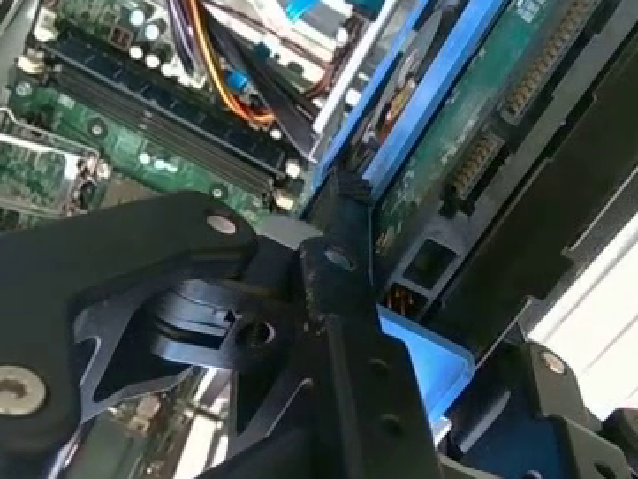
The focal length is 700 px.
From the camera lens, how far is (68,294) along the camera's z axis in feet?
0.282

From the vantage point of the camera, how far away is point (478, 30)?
13.7 cm

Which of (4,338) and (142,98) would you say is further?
(142,98)

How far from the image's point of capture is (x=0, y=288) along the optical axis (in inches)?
3.24

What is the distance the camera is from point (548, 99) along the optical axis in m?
0.113

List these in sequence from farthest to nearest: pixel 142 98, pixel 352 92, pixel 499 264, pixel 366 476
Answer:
pixel 142 98
pixel 352 92
pixel 499 264
pixel 366 476

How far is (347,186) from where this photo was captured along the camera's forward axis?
15.8 centimetres

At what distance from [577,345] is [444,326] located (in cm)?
37.0

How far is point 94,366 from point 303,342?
2.9cm

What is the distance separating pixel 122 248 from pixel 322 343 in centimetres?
3.1

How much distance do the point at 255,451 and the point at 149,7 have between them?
0.330 m

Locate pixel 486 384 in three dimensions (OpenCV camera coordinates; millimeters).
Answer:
(31, 27, 128)

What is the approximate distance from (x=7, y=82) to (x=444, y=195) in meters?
0.356

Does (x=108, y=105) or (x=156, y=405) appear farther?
(x=156, y=405)

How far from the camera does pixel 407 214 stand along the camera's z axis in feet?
0.441

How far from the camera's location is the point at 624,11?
0.345ft

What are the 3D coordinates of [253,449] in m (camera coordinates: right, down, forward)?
(-0.008, 0.025, 0.082)

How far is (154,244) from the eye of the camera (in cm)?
10.2

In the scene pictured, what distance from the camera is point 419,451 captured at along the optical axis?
0.080 metres

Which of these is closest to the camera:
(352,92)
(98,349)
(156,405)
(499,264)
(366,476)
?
(366,476)

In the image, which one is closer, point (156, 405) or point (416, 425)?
point (416, 425)

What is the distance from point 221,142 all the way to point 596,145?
29.7 centimetres

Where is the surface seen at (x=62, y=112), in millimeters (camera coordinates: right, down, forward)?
(-143, -71, 404)
